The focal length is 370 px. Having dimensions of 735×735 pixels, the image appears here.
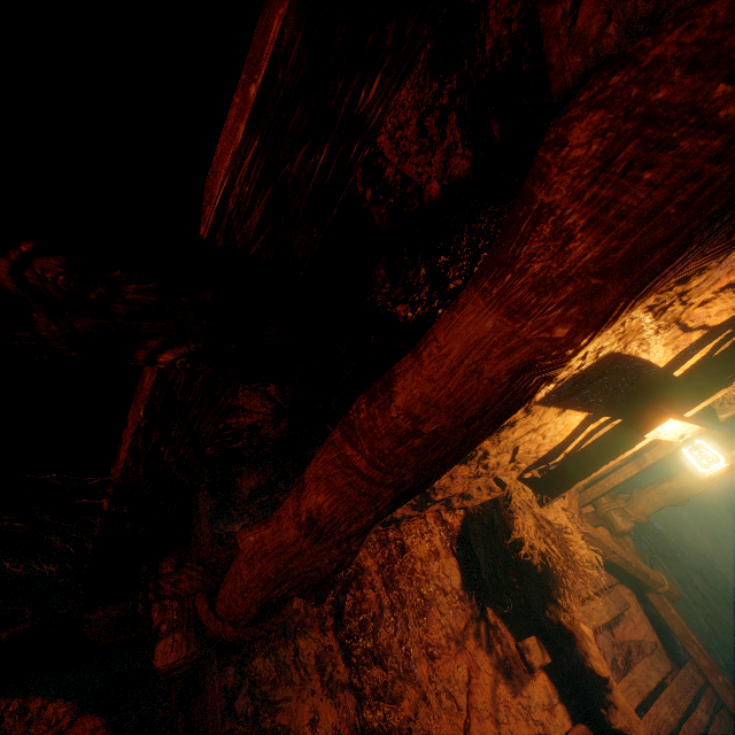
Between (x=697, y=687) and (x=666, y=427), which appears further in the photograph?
(x=697, y=687)

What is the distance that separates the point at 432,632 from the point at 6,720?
311 cm

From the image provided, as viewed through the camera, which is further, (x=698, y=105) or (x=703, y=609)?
(x=703, y=609)

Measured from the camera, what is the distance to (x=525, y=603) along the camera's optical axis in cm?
425

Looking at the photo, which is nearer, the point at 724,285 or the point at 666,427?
the point at 724,285

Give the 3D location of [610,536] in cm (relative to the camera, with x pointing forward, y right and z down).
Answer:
(580, 384, 268)

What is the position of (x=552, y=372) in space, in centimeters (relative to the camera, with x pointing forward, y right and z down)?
(88, 44, 1)

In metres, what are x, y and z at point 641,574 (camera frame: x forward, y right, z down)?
(5.17, 3.85, 2.92)

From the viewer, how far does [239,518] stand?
2.92m

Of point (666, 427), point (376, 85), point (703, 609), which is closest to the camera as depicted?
point (376, 85)

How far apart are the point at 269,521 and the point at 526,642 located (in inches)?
141

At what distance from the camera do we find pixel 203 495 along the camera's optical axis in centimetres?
232

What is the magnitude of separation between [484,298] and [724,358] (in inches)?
153

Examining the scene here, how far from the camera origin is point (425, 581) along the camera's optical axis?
151 inches

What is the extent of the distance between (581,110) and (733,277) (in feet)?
10.2

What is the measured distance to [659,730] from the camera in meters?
3.84

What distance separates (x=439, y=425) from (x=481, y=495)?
3813 mm

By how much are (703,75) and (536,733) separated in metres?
4.76

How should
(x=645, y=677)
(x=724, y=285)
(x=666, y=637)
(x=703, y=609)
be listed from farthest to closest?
(x=703, y=609) > (x=666, y=637) > (x=645, y=677) > (x=724, y=285)

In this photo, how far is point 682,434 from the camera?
3.66 metres

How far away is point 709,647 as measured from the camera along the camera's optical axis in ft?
20.6

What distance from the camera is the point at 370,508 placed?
4.06ft

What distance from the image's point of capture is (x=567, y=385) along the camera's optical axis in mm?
2967
